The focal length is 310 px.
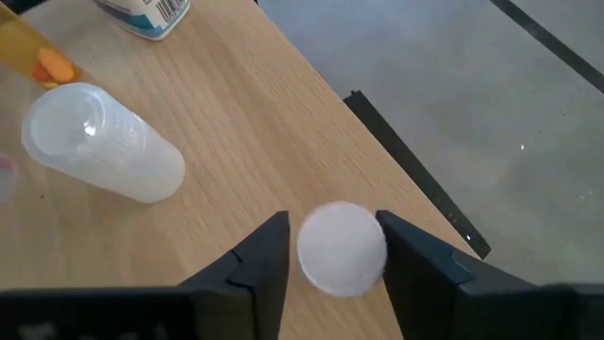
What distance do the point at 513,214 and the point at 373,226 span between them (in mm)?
1262

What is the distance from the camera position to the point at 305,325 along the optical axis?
135 millimetres

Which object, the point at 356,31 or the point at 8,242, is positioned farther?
the point at 356,31

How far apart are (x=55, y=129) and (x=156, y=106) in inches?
2.81

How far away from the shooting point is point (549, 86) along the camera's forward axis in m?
1.27

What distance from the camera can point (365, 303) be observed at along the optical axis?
5.39 inches

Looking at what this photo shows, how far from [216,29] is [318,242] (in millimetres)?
156

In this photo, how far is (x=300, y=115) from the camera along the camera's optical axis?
6.41 inches

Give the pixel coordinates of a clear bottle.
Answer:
(104, 142)

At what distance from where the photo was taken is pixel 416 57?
132.0 cm

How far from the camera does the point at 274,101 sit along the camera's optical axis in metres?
0.17

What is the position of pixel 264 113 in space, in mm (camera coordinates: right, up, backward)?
(-23, 30, -164)

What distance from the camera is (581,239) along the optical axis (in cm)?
108.3

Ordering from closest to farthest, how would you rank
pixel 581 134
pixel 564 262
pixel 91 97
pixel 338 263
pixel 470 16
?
pixel 338 263 < pixel 91 97 < pixel 564 262 < pixel 581 134 < pixel 470 16

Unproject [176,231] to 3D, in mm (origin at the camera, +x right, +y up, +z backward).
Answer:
(-63, -30, -146)

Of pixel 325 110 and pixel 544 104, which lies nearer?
pixel 325 110

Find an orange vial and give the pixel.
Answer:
(39, 52)

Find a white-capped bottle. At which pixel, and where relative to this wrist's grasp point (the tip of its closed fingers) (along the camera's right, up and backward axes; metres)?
(342,247), offset (-0.001, -0.003, 0.025)

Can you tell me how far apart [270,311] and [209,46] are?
16.0cm

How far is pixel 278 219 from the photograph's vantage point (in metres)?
0.10
